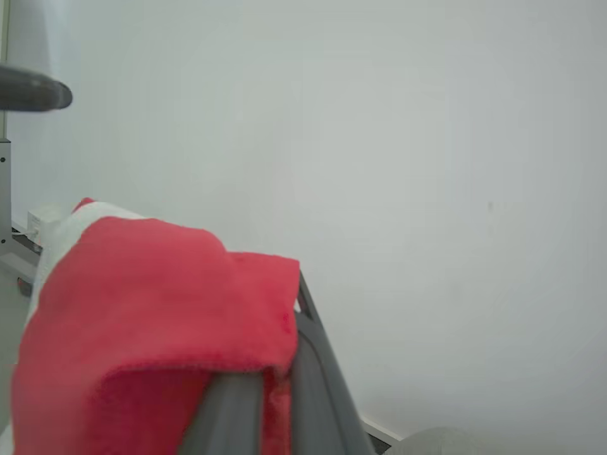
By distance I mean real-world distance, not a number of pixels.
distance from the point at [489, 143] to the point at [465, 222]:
131 millimetres.
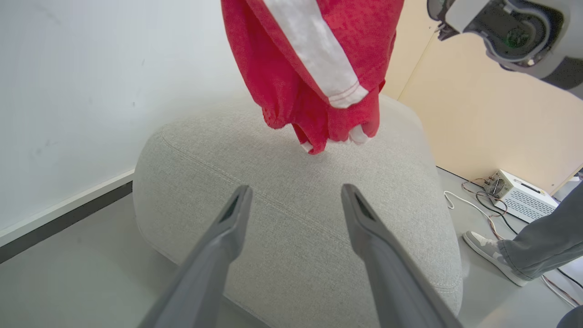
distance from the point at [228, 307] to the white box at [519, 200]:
1747 millimetres.
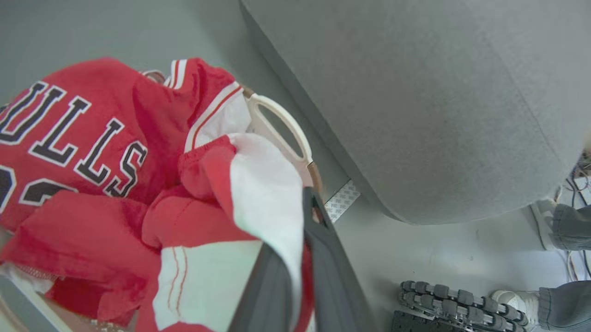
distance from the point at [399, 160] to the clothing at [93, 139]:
353 millimetres.
